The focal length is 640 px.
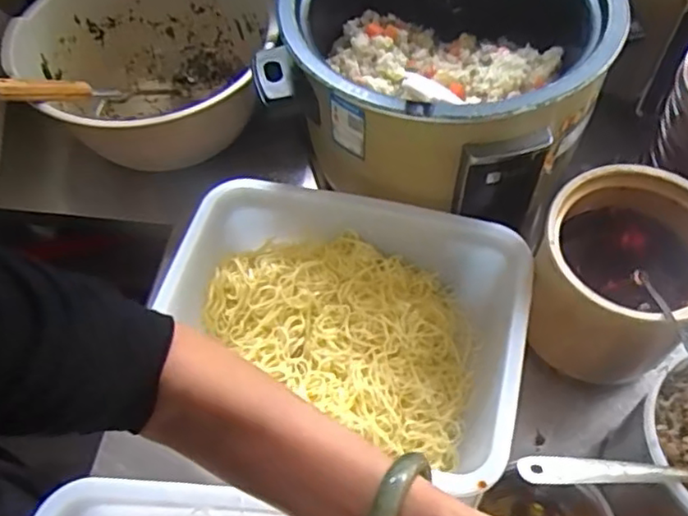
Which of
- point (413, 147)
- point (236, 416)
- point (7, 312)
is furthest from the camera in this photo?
point (413, 147)

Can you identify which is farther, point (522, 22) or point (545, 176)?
point (522, 22)

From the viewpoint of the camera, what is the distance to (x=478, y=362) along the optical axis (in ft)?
2.141

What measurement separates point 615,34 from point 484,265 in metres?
0.242

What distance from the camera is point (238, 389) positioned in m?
0.349

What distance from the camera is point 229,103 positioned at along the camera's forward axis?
0.725m

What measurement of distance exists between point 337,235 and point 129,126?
10.18 inches

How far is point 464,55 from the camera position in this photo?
76.2 cm

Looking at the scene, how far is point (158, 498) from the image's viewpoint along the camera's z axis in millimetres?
510

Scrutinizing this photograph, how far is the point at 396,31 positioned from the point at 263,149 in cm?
21.7

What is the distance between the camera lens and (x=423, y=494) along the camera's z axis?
0.979 feet

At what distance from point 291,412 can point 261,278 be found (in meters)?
0.335

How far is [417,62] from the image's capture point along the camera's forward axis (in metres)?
0.752

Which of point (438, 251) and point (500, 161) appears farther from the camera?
point (438, 251)

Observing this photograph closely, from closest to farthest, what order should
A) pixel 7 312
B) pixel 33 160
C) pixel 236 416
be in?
pixel 7 312 → pixel 236 416 → pixel 33 160

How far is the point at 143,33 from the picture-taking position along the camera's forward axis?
934 mm

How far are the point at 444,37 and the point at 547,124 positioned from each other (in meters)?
0.292

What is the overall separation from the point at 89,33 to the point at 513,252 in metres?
0.663

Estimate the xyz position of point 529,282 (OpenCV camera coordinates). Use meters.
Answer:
(0.176, 0.023, 0.604)

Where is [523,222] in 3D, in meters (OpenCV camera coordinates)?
(0.186, -0.037, 0.664)

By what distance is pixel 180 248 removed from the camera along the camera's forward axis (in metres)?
0.616

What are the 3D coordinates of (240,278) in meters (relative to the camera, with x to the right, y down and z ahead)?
(-0.107, 0.022, 0.666)

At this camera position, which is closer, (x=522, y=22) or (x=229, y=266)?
(x=229, y=266)
